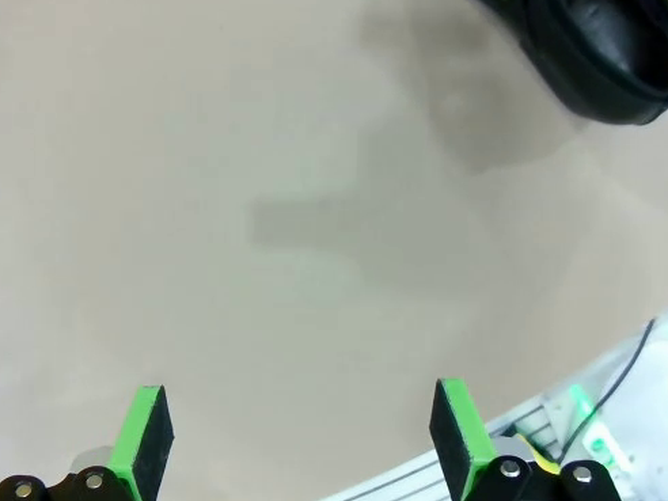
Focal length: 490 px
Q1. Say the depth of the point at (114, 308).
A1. 13.0 inches

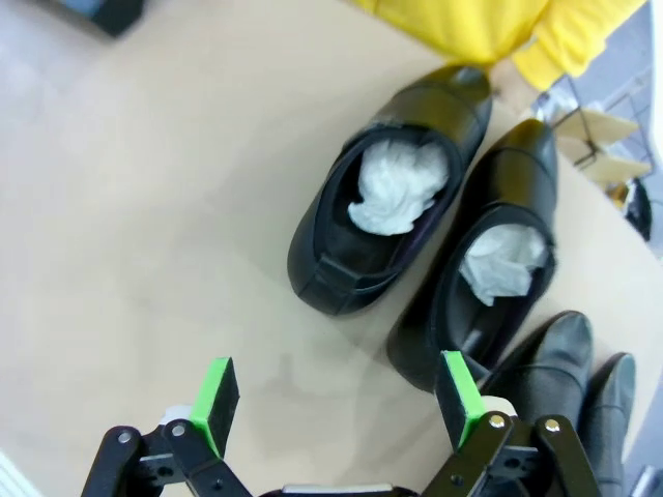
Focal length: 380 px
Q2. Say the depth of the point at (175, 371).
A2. 10.5 inches

